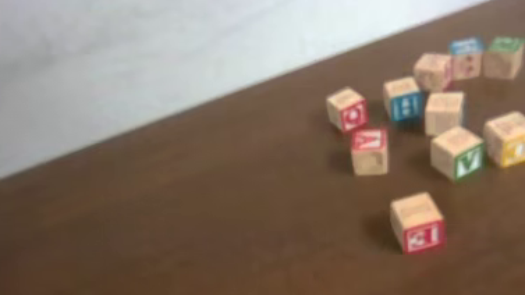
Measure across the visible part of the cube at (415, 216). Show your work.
Real size ~ 4.3 cm
Edges: (409, 196), (426, 249)
Size in pixels = sqrt((426 - 409)**2 + (249 - 196)**2) = 56 px
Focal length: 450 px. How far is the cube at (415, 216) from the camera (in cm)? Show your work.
Depth = focal length * real size / size in pixels = 450 * 4.3 / 56 = 34.6 cm
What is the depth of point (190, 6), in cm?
53.1
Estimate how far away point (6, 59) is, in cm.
52.5
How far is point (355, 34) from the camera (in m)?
0.600
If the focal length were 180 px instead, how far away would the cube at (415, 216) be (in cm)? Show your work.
Depth = focal length * real size / size in pixels = 180 * 4.3 / 56 = 13.8 cm
